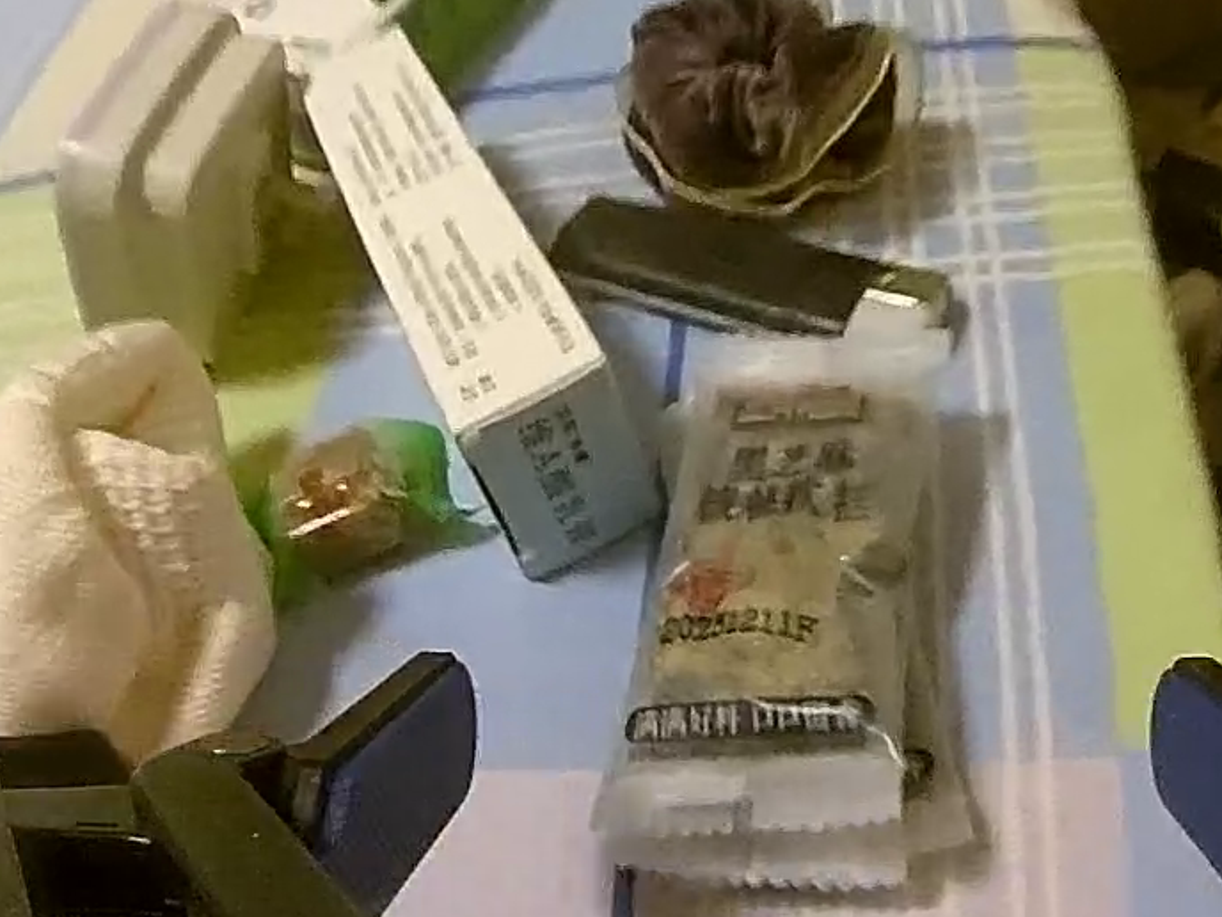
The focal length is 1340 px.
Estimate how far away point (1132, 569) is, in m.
0.208
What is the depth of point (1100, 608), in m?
0.204
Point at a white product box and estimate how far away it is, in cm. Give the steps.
Location: (514, 368)
Endpoints: (405, 336), (546, 260)
Span in the image = sqrt((546 - 405)^2 + (336 - 260)^2) = 160 px
Physical span ≈ 2.6 cm
Distance from the camera = focal length * physical span / span in the image = 1340 * 2.6 / 160 = 21.8 cm
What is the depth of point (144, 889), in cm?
7.6
